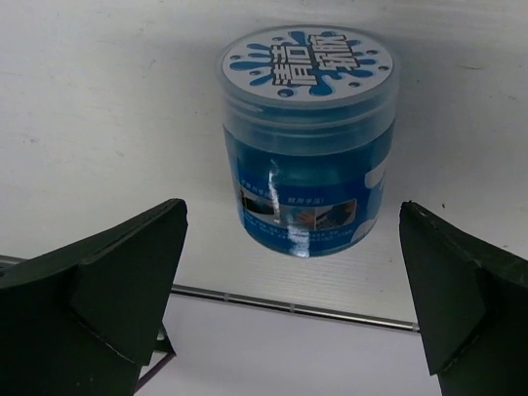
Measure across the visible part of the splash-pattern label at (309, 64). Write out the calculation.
True span ≈ 5.7 cm
Endpoints: (223, 64), (392, 64)
Span in pixels = 392 - 223 = 169 px
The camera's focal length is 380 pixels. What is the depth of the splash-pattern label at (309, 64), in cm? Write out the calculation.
Depth = focal length · true span / span in pixels = 380 · 5.7 / 169 = 12.8 cm
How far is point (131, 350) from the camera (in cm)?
10.4
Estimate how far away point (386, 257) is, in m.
0.245
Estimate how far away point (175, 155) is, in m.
0.215
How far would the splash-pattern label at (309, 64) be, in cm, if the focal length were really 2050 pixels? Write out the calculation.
Depth = focal length · true span / span in pixels = 2050 · 5.7 / 169 = 69.1 cm
